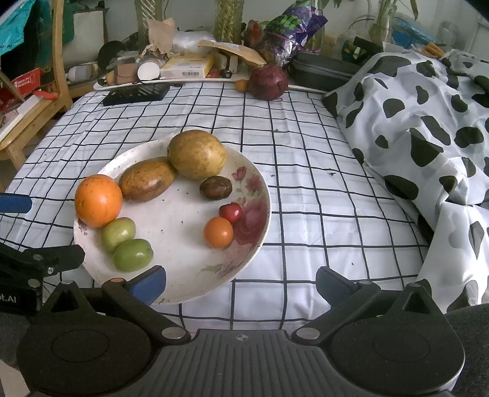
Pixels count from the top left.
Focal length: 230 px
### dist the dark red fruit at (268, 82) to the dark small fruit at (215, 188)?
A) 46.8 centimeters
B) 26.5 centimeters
B)

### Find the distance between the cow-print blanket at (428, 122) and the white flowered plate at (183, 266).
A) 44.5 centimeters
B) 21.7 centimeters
A)

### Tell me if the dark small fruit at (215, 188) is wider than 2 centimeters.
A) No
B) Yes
B)

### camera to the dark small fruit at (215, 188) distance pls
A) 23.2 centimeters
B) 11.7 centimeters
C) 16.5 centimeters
A)

